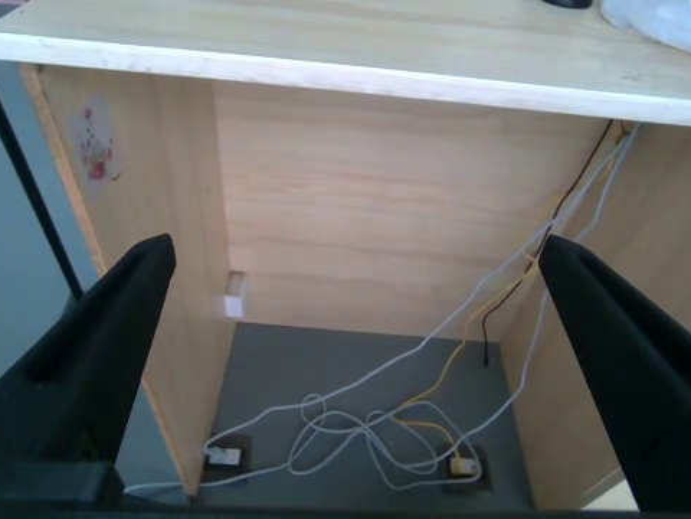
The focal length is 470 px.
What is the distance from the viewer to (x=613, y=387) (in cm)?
10.0

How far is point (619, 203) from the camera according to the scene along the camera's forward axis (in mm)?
755

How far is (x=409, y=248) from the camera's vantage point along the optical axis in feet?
3.138

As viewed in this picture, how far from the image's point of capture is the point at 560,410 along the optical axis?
87.3 cm

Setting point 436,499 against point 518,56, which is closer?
point 518,56

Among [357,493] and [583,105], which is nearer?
[583,105]

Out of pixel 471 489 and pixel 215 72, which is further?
pixel 471 489

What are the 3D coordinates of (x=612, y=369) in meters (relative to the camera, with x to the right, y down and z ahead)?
(0.057, 0.023, 0.101)

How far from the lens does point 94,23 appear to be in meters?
0.288

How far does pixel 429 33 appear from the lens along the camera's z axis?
321 millimetres

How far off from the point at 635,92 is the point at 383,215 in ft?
2.038

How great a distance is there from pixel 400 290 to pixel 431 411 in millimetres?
272

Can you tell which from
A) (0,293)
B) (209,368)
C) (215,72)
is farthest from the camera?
(0,293)

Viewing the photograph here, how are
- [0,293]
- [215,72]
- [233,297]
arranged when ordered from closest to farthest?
1. [215,72]
2. [233,297]
3. [0,293]

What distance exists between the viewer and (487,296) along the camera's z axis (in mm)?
1032

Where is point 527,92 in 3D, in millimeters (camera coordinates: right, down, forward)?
(107, -98, 279)

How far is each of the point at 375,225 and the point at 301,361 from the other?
0.375 metres

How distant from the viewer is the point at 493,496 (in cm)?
93.6

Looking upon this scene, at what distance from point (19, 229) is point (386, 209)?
1028 mm

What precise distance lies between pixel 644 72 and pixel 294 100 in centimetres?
52.6

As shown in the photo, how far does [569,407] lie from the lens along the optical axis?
84.4 centimetres

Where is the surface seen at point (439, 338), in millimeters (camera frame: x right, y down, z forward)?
(229, 190, 1142)

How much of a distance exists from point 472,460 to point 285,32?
3.017 feet
